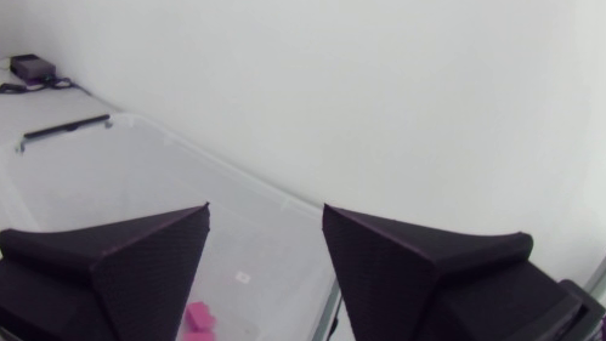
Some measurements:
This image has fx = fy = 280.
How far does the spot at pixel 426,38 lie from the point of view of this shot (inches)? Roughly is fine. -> 17 in.
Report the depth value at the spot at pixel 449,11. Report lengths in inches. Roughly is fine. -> 16 in.
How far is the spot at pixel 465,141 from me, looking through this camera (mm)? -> 490 mm.
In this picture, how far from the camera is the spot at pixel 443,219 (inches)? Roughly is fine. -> 22 in.
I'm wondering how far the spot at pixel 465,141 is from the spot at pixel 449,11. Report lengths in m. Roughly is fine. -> 0.25 m.
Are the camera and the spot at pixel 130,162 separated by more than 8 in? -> Yes.
